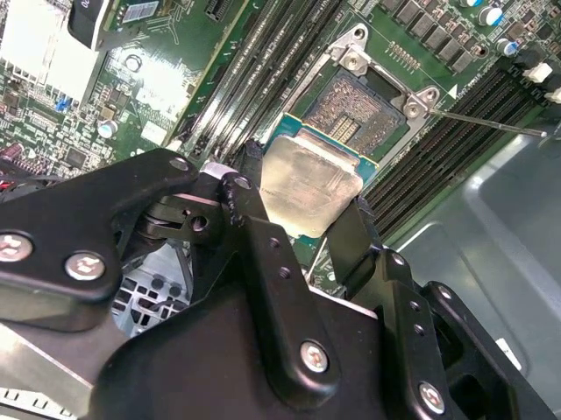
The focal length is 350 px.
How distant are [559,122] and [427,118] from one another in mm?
72

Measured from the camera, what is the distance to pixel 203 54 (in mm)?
190

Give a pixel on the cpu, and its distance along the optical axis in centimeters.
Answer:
[311, 184], 14.3 centimeters

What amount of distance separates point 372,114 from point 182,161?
13.6cm

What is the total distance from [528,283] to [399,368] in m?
0.137

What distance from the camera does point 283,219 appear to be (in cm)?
15.4

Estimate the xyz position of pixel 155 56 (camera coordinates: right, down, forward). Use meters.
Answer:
(-0.068, -0.084, 0.190)

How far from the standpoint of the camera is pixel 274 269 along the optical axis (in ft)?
0.255

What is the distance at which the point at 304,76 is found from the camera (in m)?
0.194

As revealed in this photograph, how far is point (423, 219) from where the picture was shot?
0.248 metres

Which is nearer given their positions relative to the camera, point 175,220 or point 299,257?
point 175,220

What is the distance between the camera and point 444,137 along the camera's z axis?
0.702 feet

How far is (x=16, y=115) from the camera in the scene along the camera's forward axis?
0.209 m

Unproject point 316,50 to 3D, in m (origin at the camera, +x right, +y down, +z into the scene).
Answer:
(0.020, -0.085, 0.187)

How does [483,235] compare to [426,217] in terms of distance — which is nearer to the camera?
[483,235]

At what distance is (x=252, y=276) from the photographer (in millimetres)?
77

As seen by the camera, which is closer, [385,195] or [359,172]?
[359,172]

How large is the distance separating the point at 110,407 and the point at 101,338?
1.5cm
